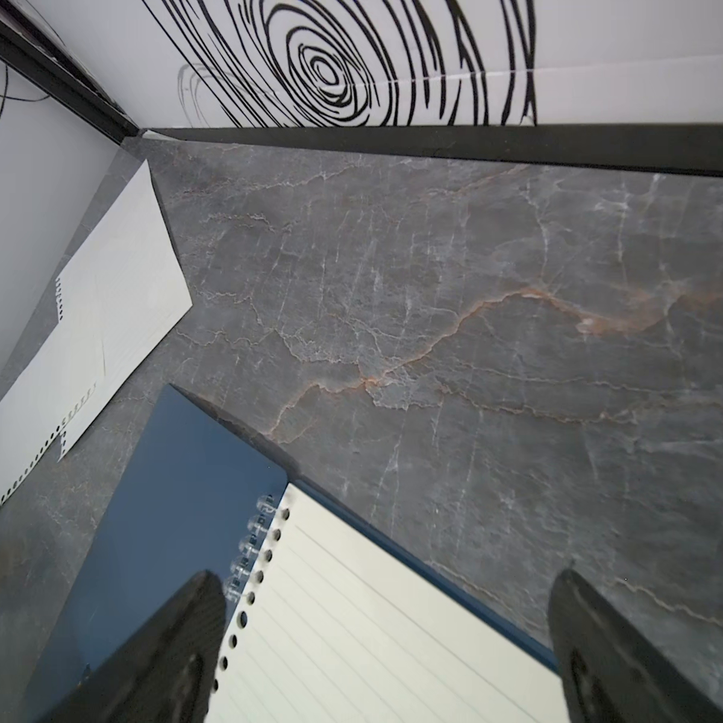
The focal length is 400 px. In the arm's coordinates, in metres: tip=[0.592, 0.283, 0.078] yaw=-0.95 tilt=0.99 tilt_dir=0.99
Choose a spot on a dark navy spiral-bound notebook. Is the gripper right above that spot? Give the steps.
Dark navy spiral-bound notebook: at (191, 516)
Going straight down, the gripper lands at: (471, 580)
Error right in the picture: about -0.164 m
Error up in the picture: about 0.026 m
Picture right, in the arm's axes = (cos(yaw), sin(yaw)) = (cos(-0.95), sin(-0.95)) = (0.582, -0.813)
Picture up, in the arm's axes = (-sin(yaw), cos(yaw)) = (0.813, 0.582)
Move = error right * picture right + error up * picture up = -0.164 * (0.582, -0.813) + 0.026 * (0.813, 0.582) = (-0.074, 0.148) m
Target = tip + move = (0.592, 0.283) + (-0.074, 0.148) = (0.518, 0.431) m
Length of the move = sqrt((-0.074)^2 + 0.148^2) = 0.165 m
Lined up (within 0.02 m)? 0.165 >= 0.02, so no
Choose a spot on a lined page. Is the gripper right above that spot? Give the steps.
Lined page: at (356, 643)
Going straight down, the gripper lands at: (471, 580)
Error right in the picture: about -0.049 m
Error up in the picture: about -0.022 m
Picture right, in the arm's axes = (cos(yaw), sin(yaw)) = (cos(-0.95), sin(-0.95)) = (0.582, -0.813)
Picture up, in the arm's axes = (-sin(yaw), cos(yaw)) = (0.813, 0.582)
Move = error right * picture right + error up * picture up = -0.049 * (0.582, -0.813) + (-0.022) * (0.813, 0.582) = (-0.046, 0.027) m
Target = tip + move = (0.592, 0.283) + (-0.046, 0.027) = (0.546, 0.310) m
Length of the move = sqrt((-0.046)^2 + 0.027^2) = 0.053 m
Lined up (within 0.02 m)? 0.053 >= 0.02, so no
